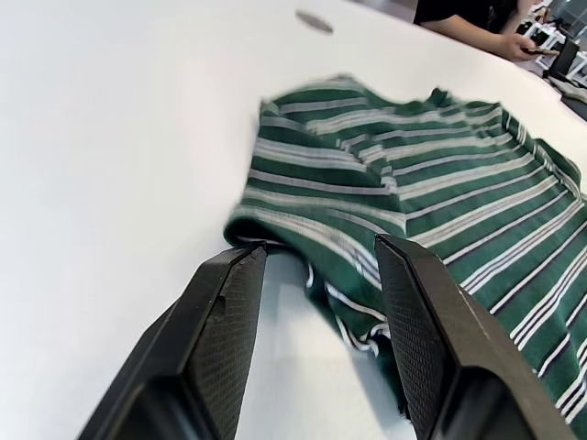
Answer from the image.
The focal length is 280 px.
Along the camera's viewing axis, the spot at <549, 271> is 22.1 centimeters out.
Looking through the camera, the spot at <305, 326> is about 13.0 centimeters away.
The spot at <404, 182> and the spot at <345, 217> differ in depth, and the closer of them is the spot at <345, 217>.
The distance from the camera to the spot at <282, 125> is 20.5 centimeters.
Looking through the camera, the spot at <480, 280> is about 19.0 centimeters away.
